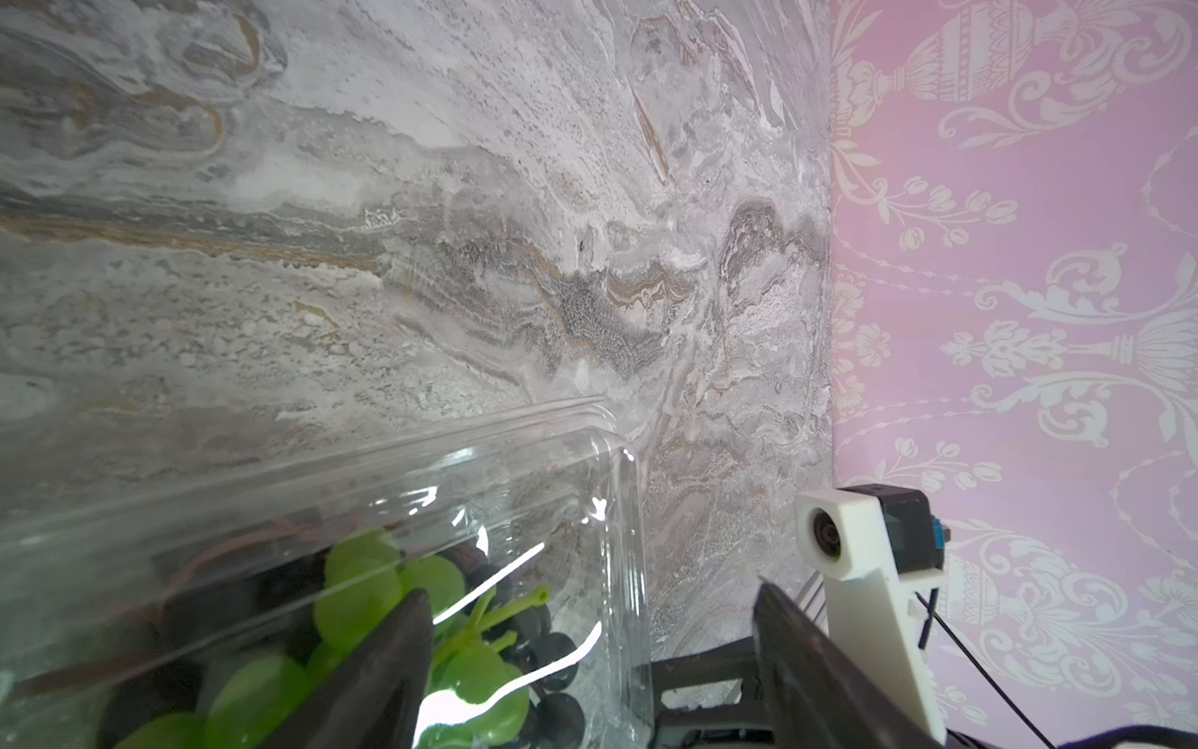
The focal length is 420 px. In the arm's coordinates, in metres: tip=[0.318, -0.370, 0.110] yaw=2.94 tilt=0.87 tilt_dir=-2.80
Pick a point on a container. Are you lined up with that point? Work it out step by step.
Container: pixel (168, 591)
Spot straight below the gripper: (417, 495)
Offset right in the image ≈ -0.069 m
Offset up in the image ≈ -0.008 m
Image right, in the arm's axes = (cos(yaw), sin(yaw)) = (cos(2.94), sin(2.94)) = (-0.980, 0.200)
Image up, in the arm's axes = (-sin(yaw), cos(yaw)) = (-0.200, -0.980)
Move = offset right · image right + offset up · image up = -0.069 · (-0.980, 0.200) + (-0.008) · (-0.200, -0.980) = (0.069, -0.006) m
Target = tip + move = (0.318, -0.370) + (0.069, -0.006) = (0.387, -0.376) m
Distance to move = √(0.069² + (-0.006)²) = 0.069 m
Lined up (within 0.02 m)? 0.069 ≥ 0.02, so no
